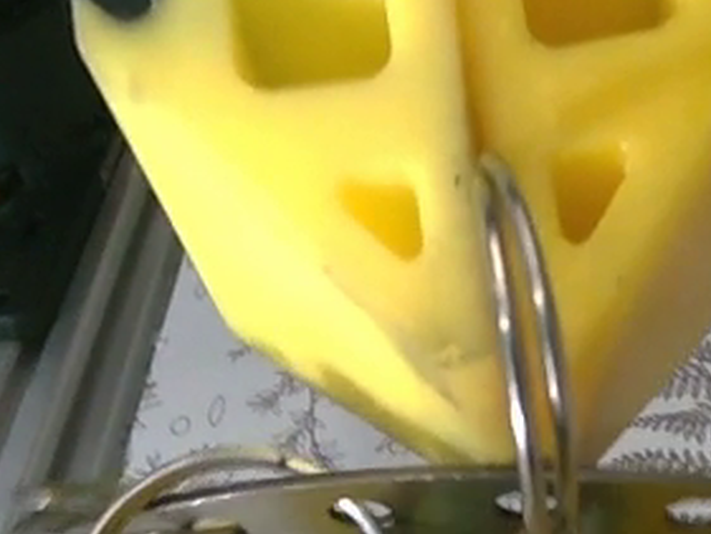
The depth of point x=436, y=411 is 0.062 m.
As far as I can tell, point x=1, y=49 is 0.349 m from the camera.
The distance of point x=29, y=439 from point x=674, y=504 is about 0.273 m.
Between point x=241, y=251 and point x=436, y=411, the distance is 0.017 m.
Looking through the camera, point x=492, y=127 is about 0.062 m away.
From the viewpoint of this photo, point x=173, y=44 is 0.067 m away.
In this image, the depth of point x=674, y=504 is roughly 0.066 m.
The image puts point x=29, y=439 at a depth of 0.309 m.
